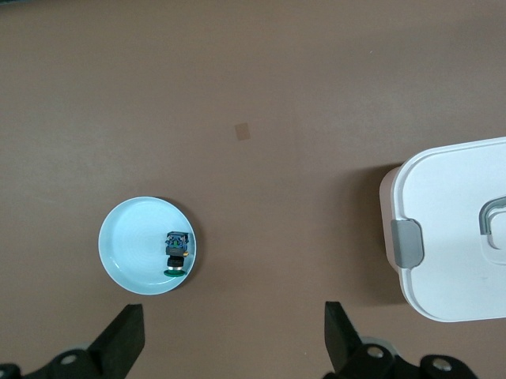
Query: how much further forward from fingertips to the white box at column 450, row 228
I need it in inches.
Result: 9.1in
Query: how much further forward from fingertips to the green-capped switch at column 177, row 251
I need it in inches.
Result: 14.9in
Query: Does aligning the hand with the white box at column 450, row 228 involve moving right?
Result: yes
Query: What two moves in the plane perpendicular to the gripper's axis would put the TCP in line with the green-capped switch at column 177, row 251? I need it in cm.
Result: left by 13.0cm, down by 7.6cm
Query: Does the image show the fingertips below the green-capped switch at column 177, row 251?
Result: yes
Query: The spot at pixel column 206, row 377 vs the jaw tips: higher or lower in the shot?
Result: lower
